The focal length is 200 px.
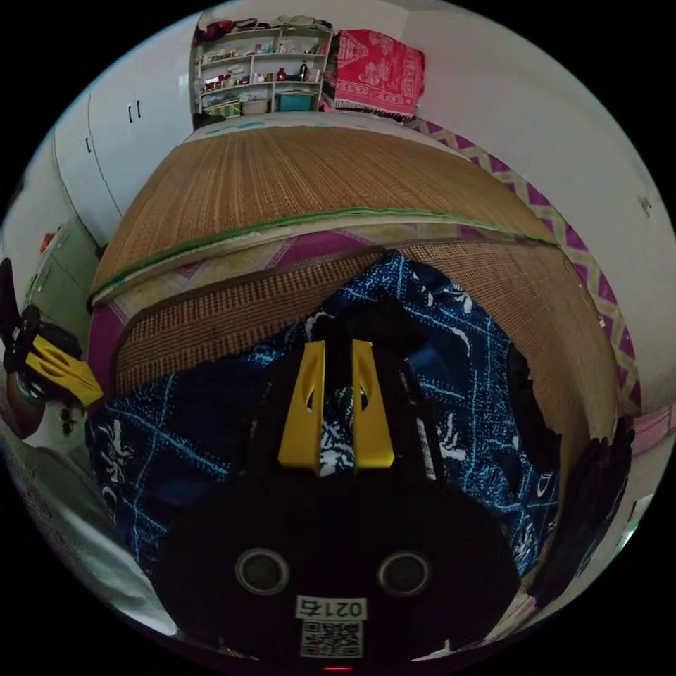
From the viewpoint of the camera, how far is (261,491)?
4.5cm

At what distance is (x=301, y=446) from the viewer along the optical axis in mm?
63

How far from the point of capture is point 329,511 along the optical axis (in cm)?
4.1

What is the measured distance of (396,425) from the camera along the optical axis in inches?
2.72

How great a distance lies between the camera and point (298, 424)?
0.228 ft

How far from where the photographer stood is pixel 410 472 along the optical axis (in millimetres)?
54

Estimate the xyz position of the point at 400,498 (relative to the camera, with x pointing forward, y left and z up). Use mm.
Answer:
(43, -17, -42)

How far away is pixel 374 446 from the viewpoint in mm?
62

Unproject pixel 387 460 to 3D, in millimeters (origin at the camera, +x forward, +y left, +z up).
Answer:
(58, -16, -38)

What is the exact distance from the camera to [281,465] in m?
0.06

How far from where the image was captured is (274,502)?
42mm
